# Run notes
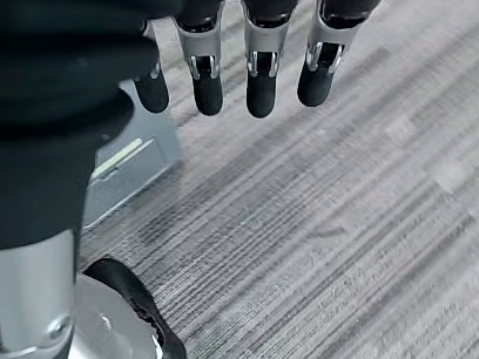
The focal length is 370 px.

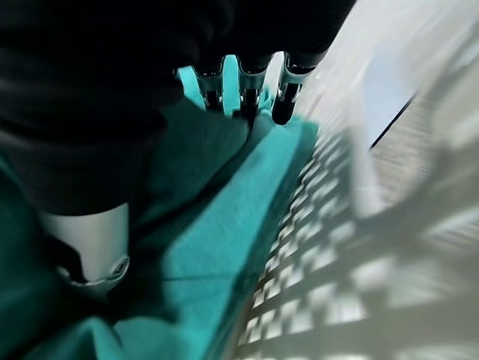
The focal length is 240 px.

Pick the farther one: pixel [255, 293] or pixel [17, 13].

pixel [255, 293]

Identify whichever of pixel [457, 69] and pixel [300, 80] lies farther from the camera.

pixel [300, 80]

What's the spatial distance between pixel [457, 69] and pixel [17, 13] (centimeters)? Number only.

11.7

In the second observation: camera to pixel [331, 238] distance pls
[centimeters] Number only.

10.8

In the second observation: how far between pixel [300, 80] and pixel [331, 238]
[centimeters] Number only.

8.9

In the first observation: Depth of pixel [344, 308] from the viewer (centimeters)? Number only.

53.6

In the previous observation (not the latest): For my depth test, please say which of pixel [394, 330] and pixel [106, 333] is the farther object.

pixel [394, 330]

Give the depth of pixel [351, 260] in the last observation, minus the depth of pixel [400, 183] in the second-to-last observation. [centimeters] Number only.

-52.9

